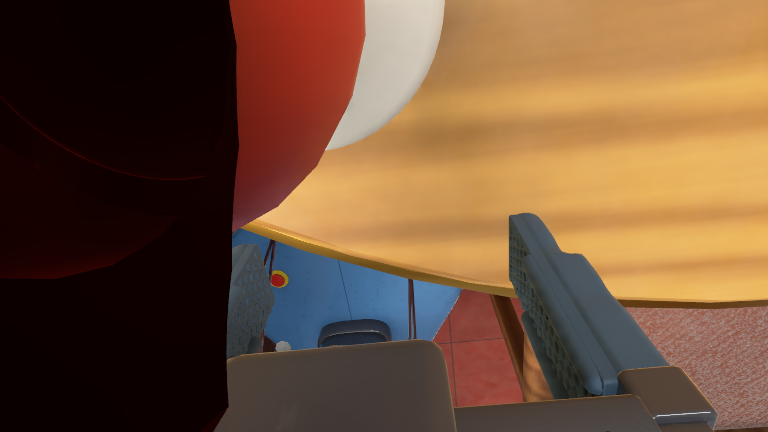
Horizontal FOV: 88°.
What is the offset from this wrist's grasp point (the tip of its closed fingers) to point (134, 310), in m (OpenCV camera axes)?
(-0.014, -0.012, -0.136)

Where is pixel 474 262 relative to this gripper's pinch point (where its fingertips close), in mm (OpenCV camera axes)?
(55, 11, 88)

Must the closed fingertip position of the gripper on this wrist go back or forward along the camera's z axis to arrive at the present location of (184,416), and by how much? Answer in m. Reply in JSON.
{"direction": "back", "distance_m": 0.139}

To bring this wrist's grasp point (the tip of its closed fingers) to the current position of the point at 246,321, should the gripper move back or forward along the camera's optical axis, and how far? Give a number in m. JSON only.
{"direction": "back", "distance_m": 0.019}

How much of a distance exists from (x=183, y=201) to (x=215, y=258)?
0.085ft

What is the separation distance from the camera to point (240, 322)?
133 mm

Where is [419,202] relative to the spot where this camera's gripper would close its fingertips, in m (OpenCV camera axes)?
(0.020, -0.025, 0.070)

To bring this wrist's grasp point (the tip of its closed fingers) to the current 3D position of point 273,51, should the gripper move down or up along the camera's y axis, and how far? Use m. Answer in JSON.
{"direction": "up", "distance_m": 0.026}

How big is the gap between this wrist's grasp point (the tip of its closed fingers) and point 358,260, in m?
0.106

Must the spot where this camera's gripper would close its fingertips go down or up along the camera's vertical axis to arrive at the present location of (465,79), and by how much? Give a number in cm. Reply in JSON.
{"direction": "up", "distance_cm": 8.4}

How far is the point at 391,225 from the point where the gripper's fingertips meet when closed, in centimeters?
7.9

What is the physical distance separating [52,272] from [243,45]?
0.066 ft

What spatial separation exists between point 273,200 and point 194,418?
1.8 centimetres

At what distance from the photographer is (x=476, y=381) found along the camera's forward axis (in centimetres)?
143.3

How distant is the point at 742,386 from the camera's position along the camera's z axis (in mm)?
675

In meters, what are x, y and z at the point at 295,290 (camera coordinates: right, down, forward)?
(-0.204, 0.172, 0.926)

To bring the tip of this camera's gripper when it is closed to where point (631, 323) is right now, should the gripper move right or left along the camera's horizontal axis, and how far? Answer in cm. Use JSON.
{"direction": "right", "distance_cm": 5.7}

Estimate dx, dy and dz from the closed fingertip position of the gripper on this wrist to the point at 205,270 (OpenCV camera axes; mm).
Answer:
(-9, -14, -138)

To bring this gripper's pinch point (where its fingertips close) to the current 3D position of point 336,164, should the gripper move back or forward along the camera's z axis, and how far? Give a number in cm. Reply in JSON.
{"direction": "forward", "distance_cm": 6.1}

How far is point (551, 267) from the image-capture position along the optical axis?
116mm
